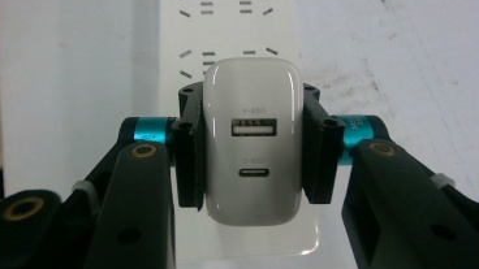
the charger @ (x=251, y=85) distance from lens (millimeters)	95
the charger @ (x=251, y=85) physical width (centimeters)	3
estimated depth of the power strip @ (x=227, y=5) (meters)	0.18
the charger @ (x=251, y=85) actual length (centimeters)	6
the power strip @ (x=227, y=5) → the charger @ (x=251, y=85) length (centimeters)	11
